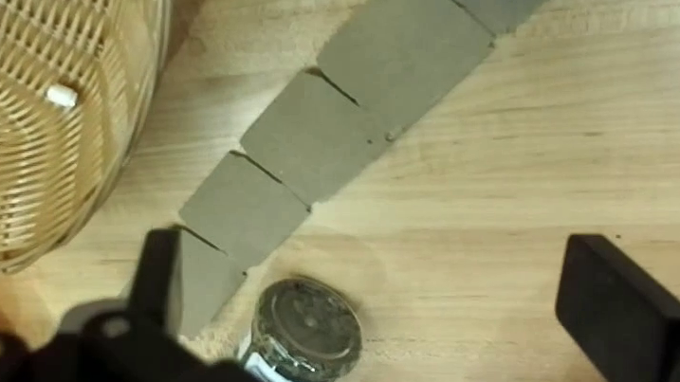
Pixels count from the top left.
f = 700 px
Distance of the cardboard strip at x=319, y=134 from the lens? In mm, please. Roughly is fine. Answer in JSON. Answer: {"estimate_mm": 278}
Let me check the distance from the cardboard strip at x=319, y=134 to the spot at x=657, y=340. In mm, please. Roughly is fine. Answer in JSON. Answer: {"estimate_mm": 165}
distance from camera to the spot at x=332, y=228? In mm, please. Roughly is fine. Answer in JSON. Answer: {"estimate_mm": 306}
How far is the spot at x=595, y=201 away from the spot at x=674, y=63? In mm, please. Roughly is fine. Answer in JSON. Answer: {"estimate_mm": 59}
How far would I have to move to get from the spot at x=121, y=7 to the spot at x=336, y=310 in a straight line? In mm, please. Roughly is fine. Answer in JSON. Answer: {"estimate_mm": 160}
